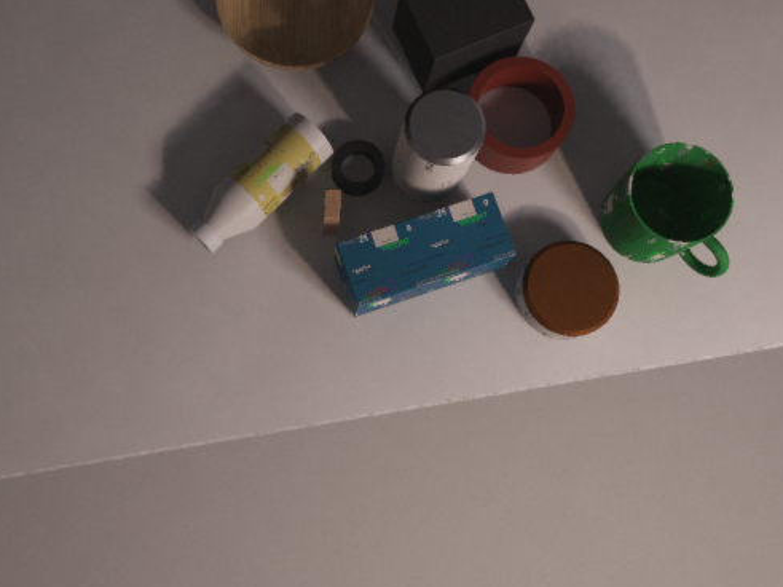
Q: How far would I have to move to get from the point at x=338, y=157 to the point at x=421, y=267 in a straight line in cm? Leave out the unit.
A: 13.6
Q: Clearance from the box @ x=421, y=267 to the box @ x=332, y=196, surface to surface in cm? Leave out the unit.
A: 1.8
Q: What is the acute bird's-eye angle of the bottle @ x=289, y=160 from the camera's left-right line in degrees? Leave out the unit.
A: 46
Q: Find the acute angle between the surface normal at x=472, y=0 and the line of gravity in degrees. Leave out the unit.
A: 0
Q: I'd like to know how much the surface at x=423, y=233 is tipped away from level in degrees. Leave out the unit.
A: 0
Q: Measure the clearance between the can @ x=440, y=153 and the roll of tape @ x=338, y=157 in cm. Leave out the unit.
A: 0.8
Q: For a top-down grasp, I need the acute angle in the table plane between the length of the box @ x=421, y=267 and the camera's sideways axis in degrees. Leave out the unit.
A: 19
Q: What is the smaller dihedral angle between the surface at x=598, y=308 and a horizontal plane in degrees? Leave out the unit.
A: 1
